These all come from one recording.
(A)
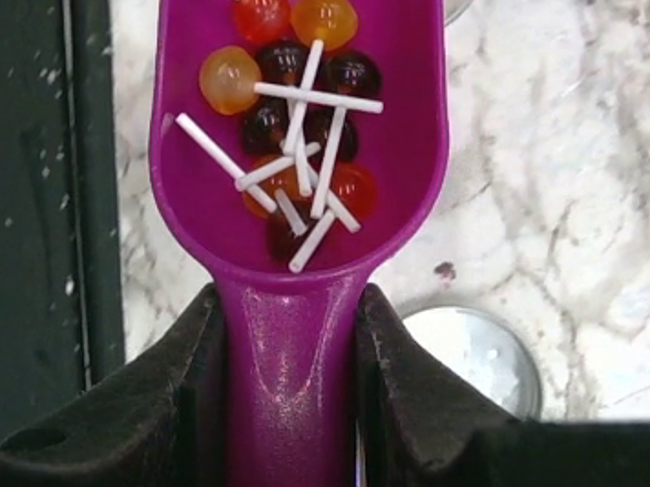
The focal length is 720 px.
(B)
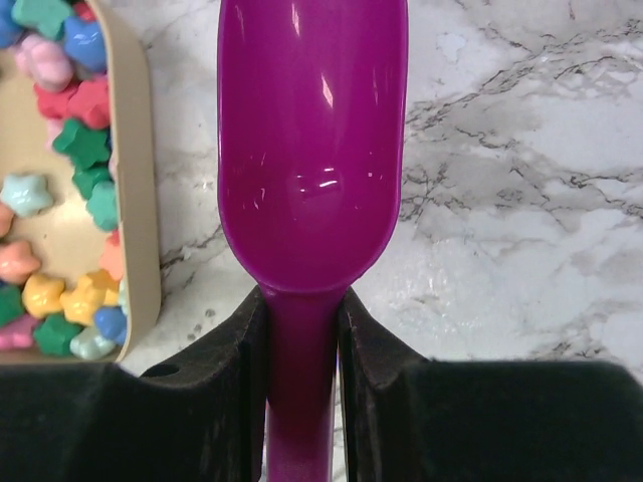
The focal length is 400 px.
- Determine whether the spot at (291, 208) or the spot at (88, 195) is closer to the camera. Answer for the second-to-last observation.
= spot at (291, 208)
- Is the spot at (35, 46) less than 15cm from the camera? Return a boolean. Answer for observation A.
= False
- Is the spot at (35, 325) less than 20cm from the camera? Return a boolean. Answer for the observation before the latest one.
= False
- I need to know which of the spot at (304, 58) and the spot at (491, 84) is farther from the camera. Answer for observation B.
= spot at (491, 84)
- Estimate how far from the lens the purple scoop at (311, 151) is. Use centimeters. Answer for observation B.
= 12.5
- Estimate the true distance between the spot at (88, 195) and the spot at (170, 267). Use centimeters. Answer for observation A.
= 4.6
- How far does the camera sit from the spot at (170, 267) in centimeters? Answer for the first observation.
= 30.6
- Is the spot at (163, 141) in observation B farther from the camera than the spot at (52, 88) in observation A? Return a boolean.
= False
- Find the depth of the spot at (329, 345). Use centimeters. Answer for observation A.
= 12.4
